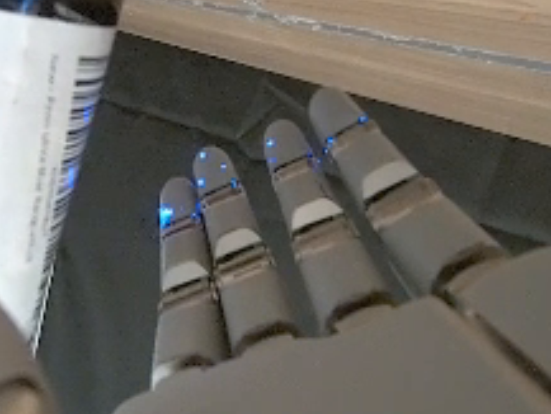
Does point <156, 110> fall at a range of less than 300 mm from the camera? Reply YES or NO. NO
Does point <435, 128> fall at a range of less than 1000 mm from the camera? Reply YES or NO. YES
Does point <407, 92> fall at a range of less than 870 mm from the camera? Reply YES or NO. YES
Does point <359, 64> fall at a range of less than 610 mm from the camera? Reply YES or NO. YES
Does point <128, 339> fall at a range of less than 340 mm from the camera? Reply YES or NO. NO
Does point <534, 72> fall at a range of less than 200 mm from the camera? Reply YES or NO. NO
